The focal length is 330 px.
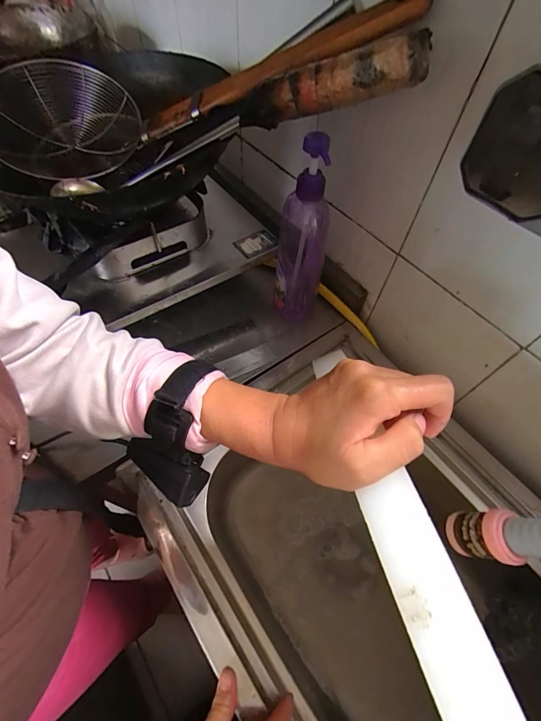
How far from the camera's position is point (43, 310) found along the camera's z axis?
0.806 ft

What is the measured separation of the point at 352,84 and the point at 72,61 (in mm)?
416

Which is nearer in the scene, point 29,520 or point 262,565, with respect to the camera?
point 29,520

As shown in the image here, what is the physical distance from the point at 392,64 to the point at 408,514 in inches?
14.30

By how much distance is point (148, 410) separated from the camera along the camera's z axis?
0.815ft

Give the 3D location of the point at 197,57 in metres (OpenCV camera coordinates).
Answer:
(-0.105, -0.439, 0.481)

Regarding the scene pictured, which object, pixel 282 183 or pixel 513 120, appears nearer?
pixel 513 120

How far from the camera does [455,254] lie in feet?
1.318

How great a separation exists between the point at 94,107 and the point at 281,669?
29.98 inches

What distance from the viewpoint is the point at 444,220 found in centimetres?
38.4

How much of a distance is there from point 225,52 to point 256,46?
5.4 centimetres

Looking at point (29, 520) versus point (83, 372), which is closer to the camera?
point (83, 372)

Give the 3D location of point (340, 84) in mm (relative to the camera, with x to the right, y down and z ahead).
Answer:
(66, -260, 313)

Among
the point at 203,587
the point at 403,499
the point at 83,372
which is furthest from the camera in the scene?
the point at 203,587

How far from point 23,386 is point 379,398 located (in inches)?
9.90

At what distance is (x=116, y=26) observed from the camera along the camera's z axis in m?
0.776

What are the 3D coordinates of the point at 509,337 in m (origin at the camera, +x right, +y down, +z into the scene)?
(0.291, -0.028, 0.405)

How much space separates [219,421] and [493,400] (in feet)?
1.375

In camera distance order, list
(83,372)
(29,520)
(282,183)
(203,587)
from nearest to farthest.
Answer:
(83,372) → (29,520) → (203,587) → (282,183)

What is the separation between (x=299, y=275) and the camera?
0.525 m

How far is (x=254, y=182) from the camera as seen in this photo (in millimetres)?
665

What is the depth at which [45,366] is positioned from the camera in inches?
9.83

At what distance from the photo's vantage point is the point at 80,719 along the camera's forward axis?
0.632 metres
